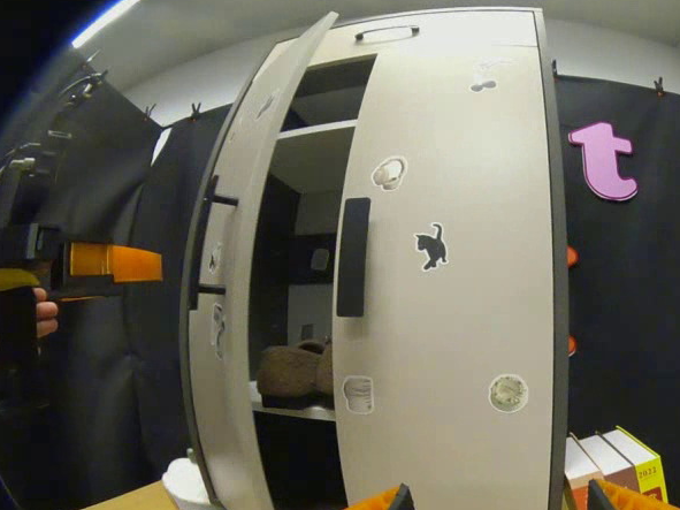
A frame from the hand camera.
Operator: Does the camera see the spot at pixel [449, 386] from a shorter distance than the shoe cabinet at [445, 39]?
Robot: Yep
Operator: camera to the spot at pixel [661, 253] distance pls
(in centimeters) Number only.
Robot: 64
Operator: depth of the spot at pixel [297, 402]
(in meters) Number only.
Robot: 0.49
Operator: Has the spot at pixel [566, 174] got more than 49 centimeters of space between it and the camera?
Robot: Yep
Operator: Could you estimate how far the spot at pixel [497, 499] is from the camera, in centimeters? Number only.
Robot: 31
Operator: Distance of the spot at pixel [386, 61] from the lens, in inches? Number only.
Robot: 21
